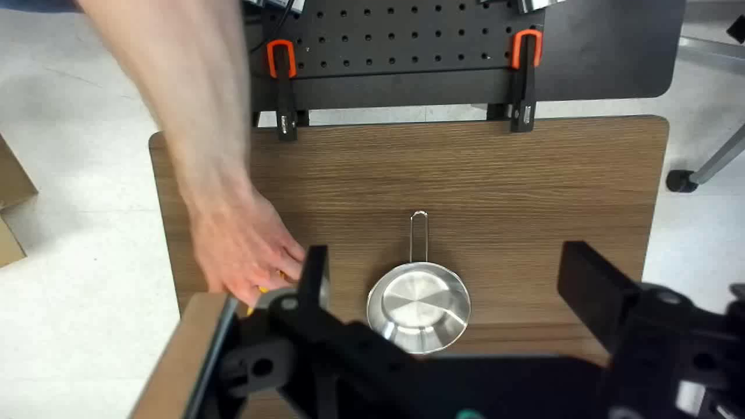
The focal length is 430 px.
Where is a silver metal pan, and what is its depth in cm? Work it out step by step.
Location: (417, 297)
Edges: (393, 269), (470, 311)
Size in the image = sqrt((470 - 393)**2 + (311 - 269)**2) = 88 px
Physical size ~ 11.4 cm
Distance = focal length * physical size / size in the image = 430 * 11.4 / 88 = 55.7 cm
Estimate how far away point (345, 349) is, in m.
0.090
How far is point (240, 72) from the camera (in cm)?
35.6
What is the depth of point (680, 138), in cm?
118.3
